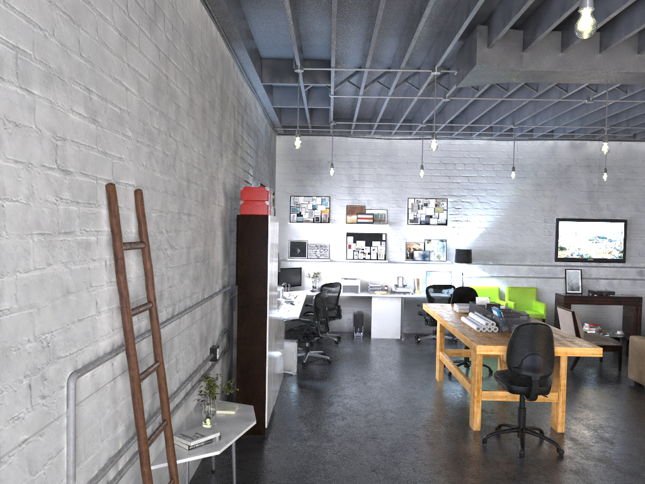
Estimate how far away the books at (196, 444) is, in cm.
363.9
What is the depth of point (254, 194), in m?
5.16
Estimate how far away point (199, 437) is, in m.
3.62
